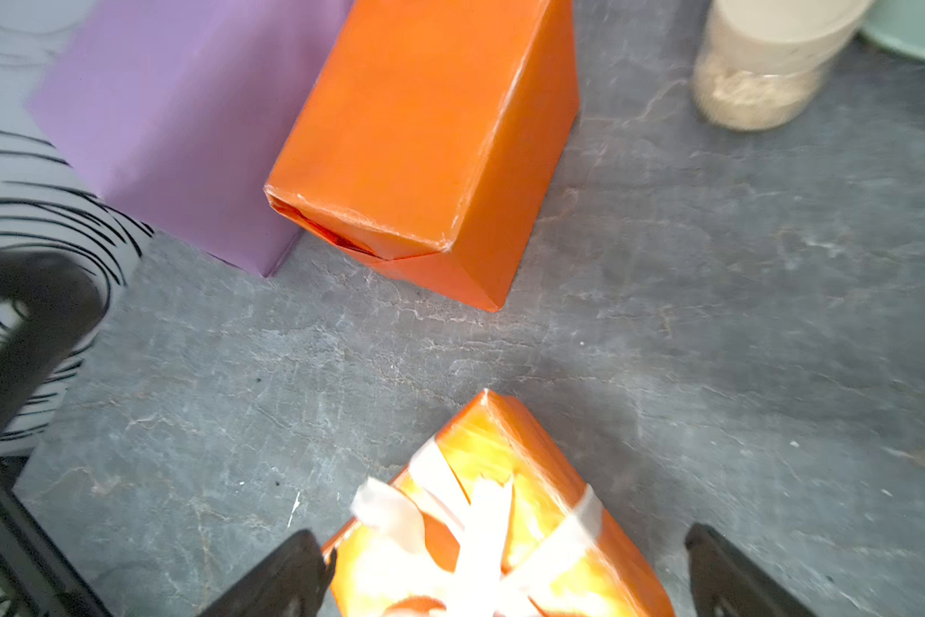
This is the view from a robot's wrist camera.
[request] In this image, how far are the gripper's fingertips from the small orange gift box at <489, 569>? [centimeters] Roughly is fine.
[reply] 9 centimeters
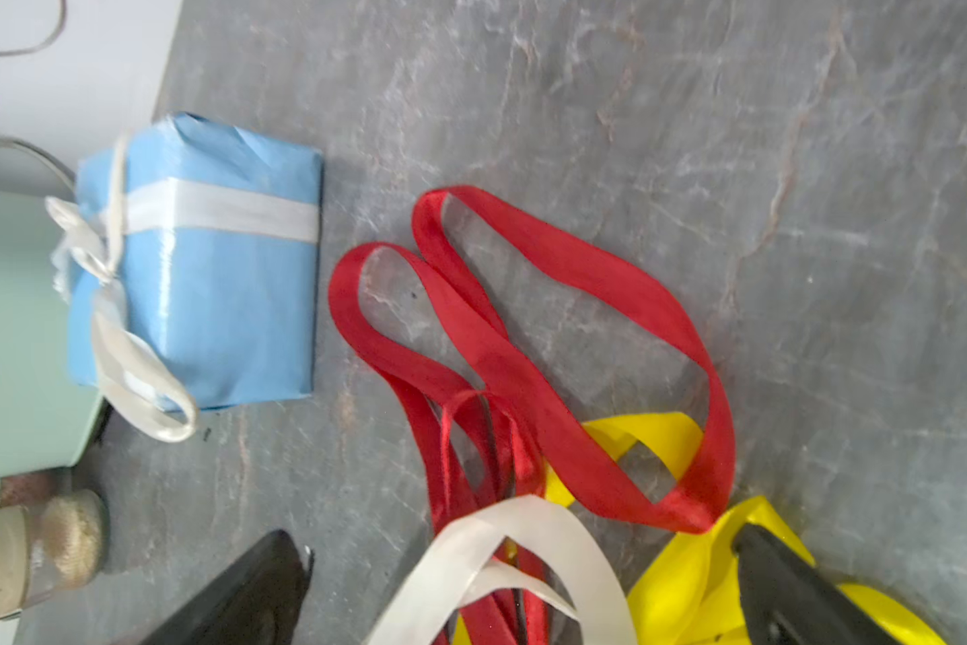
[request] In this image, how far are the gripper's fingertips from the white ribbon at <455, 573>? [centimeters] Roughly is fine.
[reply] 9 centimeters
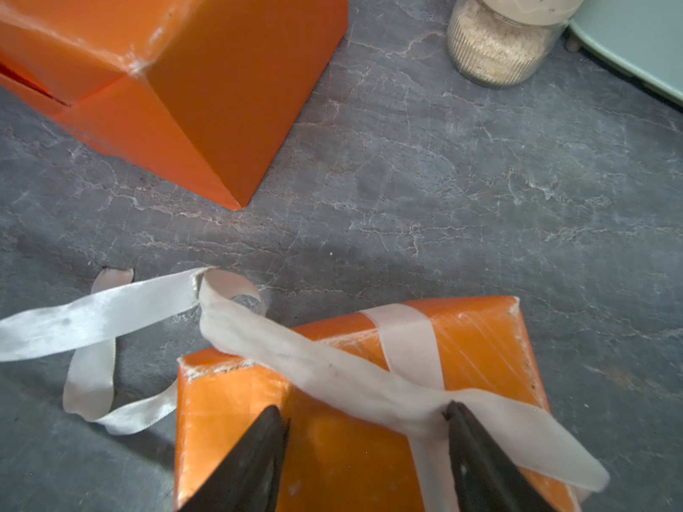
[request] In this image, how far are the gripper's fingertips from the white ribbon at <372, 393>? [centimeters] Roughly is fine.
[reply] 1 centimeter
